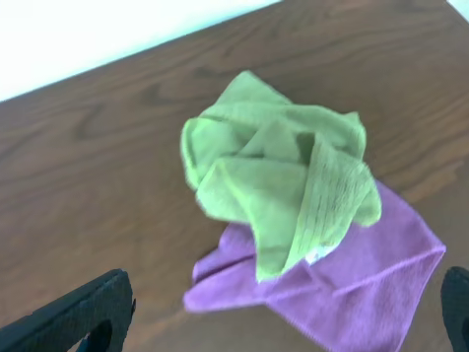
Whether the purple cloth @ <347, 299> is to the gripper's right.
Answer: Yes.
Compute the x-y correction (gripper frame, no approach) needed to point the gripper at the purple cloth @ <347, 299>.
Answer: Move the gripper 0.06 m to the right and 0.16 m down.
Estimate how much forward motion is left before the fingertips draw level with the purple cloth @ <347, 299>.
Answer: Something like 0.16 m.
